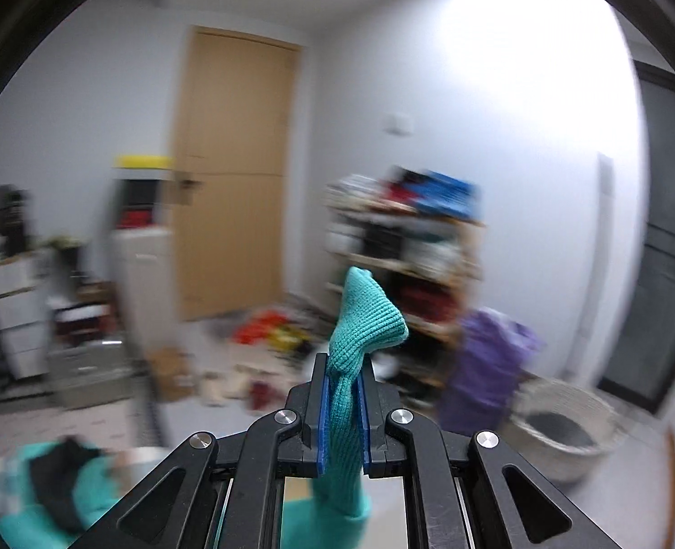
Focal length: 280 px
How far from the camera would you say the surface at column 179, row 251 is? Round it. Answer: 1.46 meters
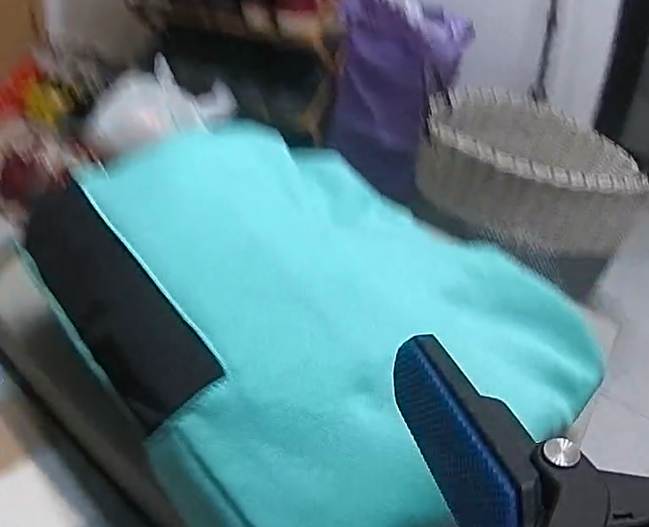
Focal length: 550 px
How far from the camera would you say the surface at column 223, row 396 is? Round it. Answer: 0.17 meters
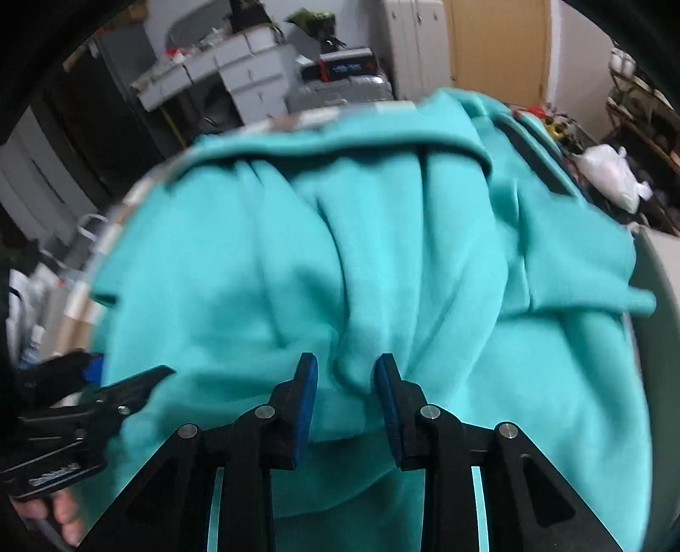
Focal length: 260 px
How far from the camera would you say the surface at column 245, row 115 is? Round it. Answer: 1.07 meters
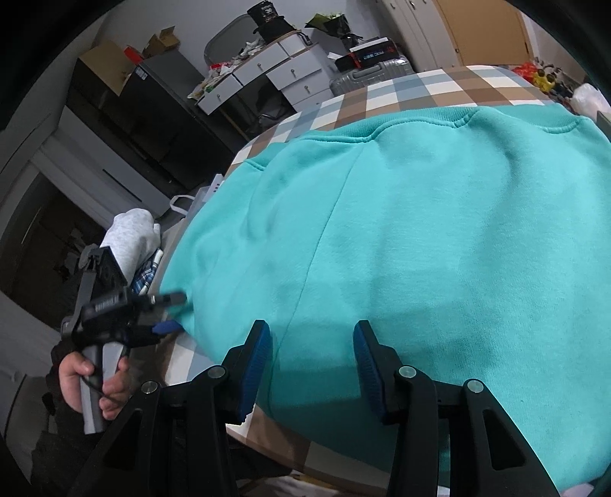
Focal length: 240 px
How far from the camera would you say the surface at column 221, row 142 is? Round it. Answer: 1.54 meters
